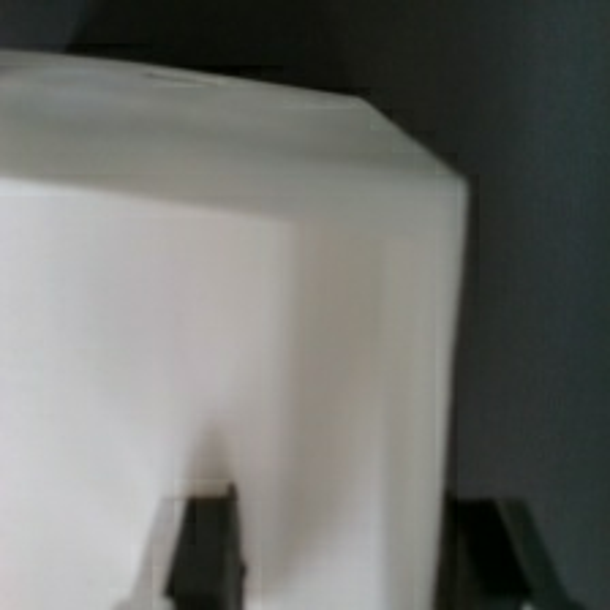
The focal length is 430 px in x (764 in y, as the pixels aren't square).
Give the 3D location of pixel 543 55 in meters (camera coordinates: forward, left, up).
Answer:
(0.159, -0.086, 0.051)

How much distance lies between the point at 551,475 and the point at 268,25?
160 mm

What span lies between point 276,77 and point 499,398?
0.12m

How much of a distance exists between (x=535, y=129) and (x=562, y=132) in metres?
0.01

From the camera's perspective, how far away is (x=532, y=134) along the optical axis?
0.16 m

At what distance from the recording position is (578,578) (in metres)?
0.20

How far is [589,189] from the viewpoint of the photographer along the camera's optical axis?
0.548ft

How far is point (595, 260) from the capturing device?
172mm

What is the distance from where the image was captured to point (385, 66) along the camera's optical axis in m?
0.16

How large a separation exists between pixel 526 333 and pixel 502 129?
0.05 metres

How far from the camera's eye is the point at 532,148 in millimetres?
165

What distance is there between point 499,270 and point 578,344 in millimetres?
39

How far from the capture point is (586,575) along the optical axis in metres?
0.20

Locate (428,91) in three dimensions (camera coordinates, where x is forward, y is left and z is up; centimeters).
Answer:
(16.1, -4.5, 4.4)

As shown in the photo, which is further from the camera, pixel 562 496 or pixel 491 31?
pixel 562 496

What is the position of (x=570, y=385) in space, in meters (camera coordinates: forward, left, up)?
(0.181, -0.110, -0.020)

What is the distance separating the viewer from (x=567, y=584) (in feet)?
0.65

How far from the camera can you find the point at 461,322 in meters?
0.18

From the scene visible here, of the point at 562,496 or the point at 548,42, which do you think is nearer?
the point at 548,42

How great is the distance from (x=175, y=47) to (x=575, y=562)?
8.33 inches
